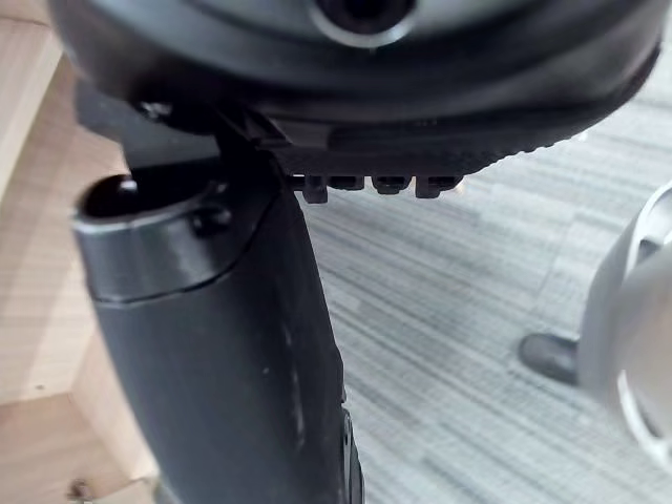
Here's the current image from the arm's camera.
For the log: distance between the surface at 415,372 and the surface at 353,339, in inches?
About 5 inches apart.

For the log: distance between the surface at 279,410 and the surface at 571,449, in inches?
About 24 inches apart.

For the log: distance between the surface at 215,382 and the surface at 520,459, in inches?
About 25 inches apart.

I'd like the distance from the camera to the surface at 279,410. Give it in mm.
Roughly 63 millimetres from the viewpoint.

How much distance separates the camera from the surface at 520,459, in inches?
Approximately 20 inches.

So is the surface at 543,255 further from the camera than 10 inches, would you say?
yes

